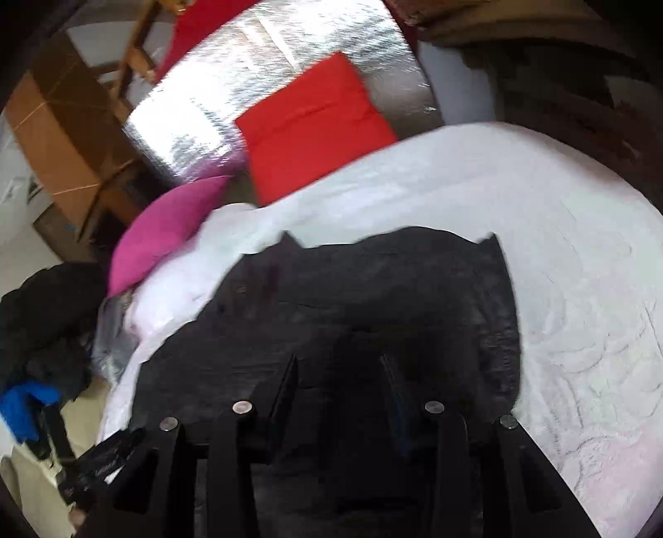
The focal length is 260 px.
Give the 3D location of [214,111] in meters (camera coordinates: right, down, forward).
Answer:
(-0.390, -0.581, 0.596)

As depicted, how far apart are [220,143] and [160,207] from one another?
0.346 meters

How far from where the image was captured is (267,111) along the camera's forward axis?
562mm

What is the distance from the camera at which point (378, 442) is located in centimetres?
11.1

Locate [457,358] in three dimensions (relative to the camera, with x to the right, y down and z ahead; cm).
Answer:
(6.7, 3.7, 12.5)

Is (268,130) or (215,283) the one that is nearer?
(215,283)

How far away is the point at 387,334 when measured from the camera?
16.0 centimetres

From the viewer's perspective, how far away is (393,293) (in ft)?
0.588

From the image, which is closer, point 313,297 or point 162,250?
point 313,297

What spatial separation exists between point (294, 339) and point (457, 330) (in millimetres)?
124

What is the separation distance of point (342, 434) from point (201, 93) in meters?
0.930

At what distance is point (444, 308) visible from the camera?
148 millimetres

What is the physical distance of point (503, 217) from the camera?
0.198 metres

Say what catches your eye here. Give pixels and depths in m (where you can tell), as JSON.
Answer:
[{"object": "white cover", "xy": [579, 290]}, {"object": "silver foil panel", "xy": [199, 111], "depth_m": 0.587}]

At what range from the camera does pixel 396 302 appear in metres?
0.172

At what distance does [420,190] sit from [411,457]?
0.943 ft

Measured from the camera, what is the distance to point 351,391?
144 millimetres

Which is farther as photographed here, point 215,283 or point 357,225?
point 215,283
